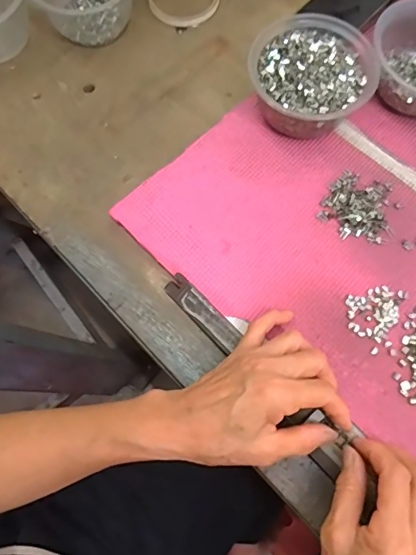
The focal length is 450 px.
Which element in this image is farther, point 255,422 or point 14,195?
point 14,195

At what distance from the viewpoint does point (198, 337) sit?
39.3cm

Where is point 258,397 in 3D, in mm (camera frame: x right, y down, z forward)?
(34, 81, 306)

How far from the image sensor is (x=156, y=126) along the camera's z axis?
466 mm

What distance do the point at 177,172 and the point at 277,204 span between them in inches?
3.97

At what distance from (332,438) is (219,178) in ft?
0.813

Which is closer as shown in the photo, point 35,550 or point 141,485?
point 35,550

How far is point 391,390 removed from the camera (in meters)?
0.370

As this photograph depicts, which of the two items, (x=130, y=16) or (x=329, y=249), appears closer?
(x=329, y=249)

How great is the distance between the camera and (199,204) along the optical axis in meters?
0.422

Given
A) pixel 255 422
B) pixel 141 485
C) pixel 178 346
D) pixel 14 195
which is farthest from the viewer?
pixel 141 485

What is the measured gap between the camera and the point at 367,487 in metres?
0.314

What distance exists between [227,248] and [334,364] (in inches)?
5.38

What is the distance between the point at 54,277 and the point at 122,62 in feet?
2.260

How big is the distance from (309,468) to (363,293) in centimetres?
15.3

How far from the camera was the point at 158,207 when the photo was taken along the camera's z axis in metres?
0.420

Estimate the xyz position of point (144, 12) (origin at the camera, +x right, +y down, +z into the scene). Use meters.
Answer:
(-0.072, -0.300, 0.503)

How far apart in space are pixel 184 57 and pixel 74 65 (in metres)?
0.122

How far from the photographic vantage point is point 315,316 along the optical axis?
39.1 cm

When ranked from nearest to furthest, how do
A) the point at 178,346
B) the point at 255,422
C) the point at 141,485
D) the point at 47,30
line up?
the point at 255,422
the point at 178,346
the point at 47,30
the point at 141,485

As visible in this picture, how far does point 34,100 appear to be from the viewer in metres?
0.475

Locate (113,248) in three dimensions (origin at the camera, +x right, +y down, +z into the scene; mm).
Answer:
(-89, -28, 424)

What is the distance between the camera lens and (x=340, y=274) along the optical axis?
0.400m
